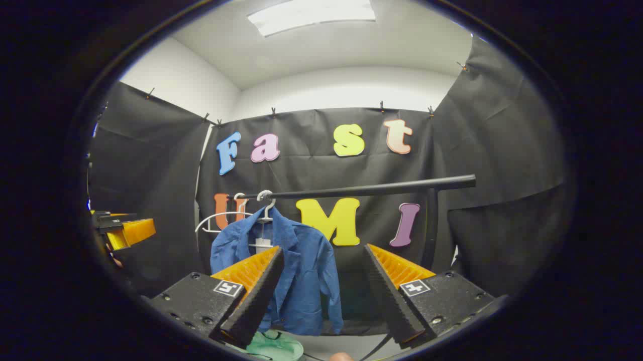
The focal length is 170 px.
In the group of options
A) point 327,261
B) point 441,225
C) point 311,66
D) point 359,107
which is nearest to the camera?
point 327,261

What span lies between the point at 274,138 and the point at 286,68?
52.74 inches

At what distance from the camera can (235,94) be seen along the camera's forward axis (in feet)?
5.28

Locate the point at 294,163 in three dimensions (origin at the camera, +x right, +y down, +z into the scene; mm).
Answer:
(-166, -143, 930)

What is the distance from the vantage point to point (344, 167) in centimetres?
91.0

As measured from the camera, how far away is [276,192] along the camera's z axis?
0.90 m

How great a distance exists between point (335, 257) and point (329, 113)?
102.8 centimetres

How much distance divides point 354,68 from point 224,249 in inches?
86.63

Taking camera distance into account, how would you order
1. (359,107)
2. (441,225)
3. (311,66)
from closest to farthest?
(441,225) → (359,107) → (311,66)

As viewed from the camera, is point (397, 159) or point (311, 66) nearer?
point (397, 159)

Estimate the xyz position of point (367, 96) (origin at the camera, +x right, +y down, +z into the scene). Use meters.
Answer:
(0.438, -0.985, 1.308)

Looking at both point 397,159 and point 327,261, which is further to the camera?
point 397,159

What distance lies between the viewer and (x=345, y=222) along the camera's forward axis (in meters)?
0.84

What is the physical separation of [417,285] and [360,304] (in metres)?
1.11

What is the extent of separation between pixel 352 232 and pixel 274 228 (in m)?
0.53

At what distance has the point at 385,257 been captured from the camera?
0.383 feet

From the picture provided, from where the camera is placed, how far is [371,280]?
0.10 meters

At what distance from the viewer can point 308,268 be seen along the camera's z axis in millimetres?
408

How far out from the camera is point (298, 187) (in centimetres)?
89.9

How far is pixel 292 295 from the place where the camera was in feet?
1.24

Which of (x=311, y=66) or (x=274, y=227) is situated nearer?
(x=274, y=227)

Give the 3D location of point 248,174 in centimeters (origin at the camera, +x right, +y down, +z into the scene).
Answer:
(-46.6, -7.0, 93.0)

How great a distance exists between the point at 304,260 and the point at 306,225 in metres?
0.12
